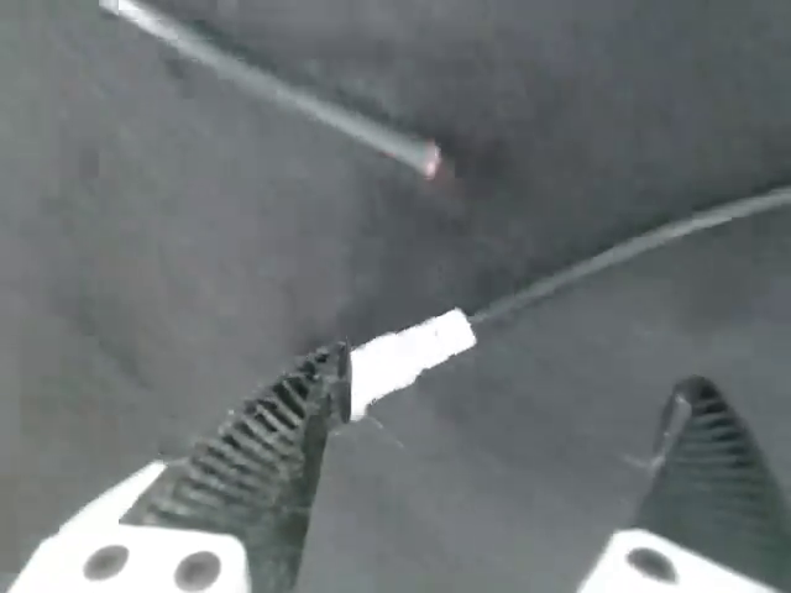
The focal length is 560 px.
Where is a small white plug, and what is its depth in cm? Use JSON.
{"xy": [408, 350], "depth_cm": 13.2}
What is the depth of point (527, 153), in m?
0.113
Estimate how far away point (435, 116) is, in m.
0.112
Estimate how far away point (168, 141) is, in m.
0.121
